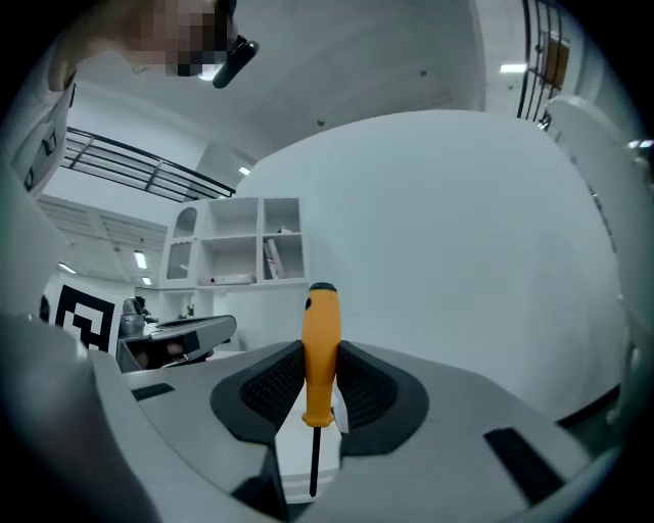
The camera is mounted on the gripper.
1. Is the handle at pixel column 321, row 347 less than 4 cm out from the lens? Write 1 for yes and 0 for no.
0
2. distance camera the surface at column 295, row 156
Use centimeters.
That's 167 cm.
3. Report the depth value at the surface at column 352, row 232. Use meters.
That's 1.07 m.
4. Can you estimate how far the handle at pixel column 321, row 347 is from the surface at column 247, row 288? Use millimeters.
Estimated: 935 mm.
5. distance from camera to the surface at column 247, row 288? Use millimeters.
894 mm from the camera.
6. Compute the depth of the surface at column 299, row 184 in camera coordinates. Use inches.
Looks like 59 in.
